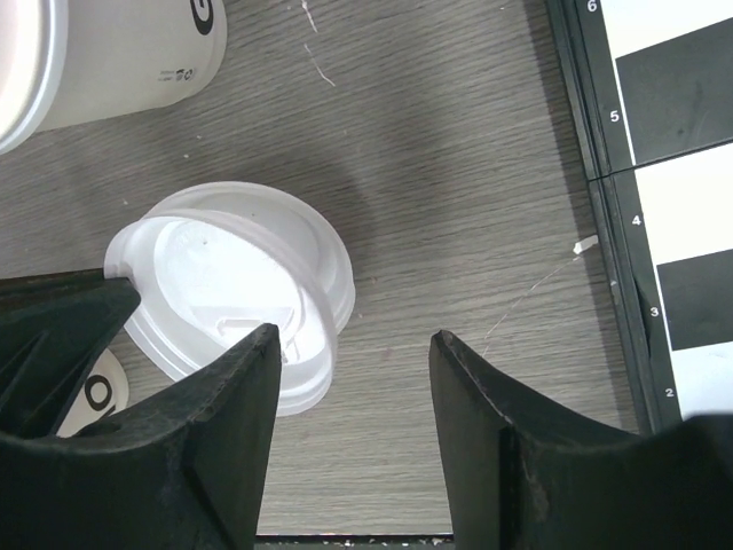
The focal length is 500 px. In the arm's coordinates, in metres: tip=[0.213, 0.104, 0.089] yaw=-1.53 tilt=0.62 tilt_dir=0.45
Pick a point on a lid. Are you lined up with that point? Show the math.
Lid: at (219, 275)
Where the gripper would land, going straight down: (406, 268)
Error right in the picture ≈ -0.058 m
Error up in the picture ≈ 0.009 m
Picture right, in the arm's axes = (cos(yaw), sin(yaw)) = (cos(-1.53), sin(-1.53)) = (0.041, -0.999)
Picture up, in the arm's axes = (-sin(yaw), cos(yaw)) = (0.999, 0.041)
Move = error right * picture right + error up * picture up = -0.058 * (0.041, -0.999) + 0.009 * (0.999, 0.041) = (0.007, 0.058) m
New position = tip + move = (0.213, 0.104) + (0.007, 0.058) = (0.220, 0.162) m
Distance to move = sqrt(0.007^2 + 0.058^2) = 0.058 m
Lined up (within 0.02 m)? 0.058 >= 0.02, so no
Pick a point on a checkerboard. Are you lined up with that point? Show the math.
Checkerboard: at (711, 80)
Where the gripper would land, going straight down: (406, 268)
Error right in the picture ≈ 0.100 m
Error up in the picture ≈ 0.076 m
Picture right, in the arm's axes = (cos(yaw), sin(yaw)) = (cos(-1.53), sin(-1.53)) = (0.041, -0.999)
Picture up, in the arm's axes = (-sin(yaw), cos(yaw)) = (0.999, 0.041)
Move = error right * picture right + error up * picture up = 0.100 * (0.041, -0.999) + 0.076 * (0.999, 0.041) = (0.080, -0.097) m
New position = tip + move = (0.213, 0.104) + (0.080, -0.097) = (0.293, 0.007) m
Distance to move = sqrt(0.080^2 + (-0.097)^2) = 0.126 m
Lined up (within 0.02 m)? 0.126 >= 0.02, so no
